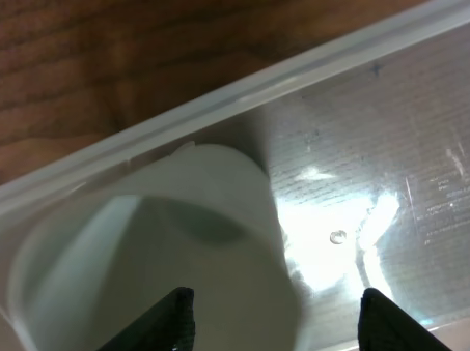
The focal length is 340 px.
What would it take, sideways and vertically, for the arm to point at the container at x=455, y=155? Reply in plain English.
To line the gripper up with the container at x=455, y=155, it should move 87 mm to the right and 15 mm up.
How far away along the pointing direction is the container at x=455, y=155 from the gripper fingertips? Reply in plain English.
Measured along the approach axis, the fingertips are short of the container at x=455, y=155 by 81 mm.
